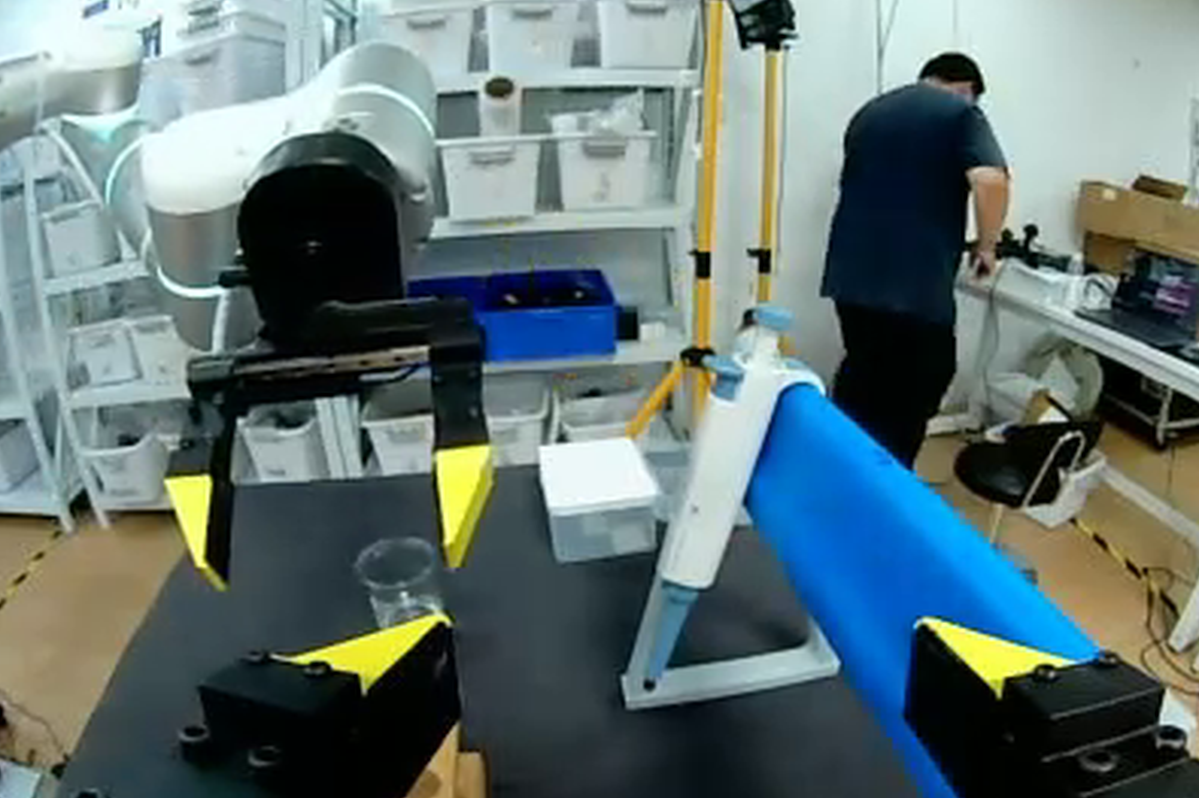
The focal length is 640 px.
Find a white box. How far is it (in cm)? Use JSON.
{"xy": [596, 483], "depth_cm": 60.9}
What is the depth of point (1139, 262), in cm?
168.3
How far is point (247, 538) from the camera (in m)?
0.59
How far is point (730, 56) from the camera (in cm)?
211.2
